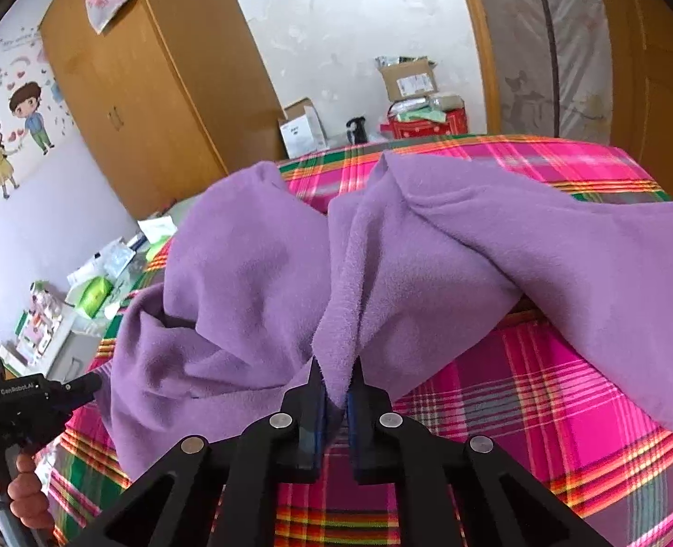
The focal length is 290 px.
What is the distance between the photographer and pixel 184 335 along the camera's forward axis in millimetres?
170

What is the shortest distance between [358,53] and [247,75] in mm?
487

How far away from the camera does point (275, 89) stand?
1.20m

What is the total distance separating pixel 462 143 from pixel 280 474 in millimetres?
428

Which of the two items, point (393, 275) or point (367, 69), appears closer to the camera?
point (393, 275)

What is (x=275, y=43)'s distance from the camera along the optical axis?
39.53 inches

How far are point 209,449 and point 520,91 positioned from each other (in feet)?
5.54

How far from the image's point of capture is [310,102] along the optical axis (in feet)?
3.95

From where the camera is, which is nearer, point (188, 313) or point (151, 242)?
point (188, 313)

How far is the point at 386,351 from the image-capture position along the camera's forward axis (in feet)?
0.41

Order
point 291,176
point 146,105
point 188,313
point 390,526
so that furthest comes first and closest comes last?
point 146,105
point 291,176
point 188,313
point 390,526

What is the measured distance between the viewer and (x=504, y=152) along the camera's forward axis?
31.8cm

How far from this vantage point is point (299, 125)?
3.915ft

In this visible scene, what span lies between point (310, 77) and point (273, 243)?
128.6cm

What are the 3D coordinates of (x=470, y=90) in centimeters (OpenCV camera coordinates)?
(56.4, -78.6, 95.2)

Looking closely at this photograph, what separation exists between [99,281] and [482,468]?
0.94 metres

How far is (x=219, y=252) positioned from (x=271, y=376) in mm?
91

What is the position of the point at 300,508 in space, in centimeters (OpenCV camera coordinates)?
(-2.0, 12.7, 11.8)

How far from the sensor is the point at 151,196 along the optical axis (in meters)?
1.12

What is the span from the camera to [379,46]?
3.044 ft

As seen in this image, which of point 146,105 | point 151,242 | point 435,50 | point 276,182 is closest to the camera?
point 276,182

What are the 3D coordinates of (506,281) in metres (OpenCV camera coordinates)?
(0.095, 0.003, 0.142)

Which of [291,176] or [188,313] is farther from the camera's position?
[291,176]
